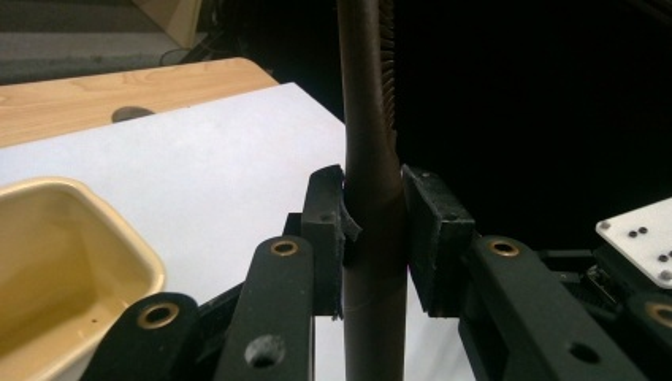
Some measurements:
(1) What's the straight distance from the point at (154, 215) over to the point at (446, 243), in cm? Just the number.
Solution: 27.9
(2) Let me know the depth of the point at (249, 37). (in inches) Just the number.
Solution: 56.7
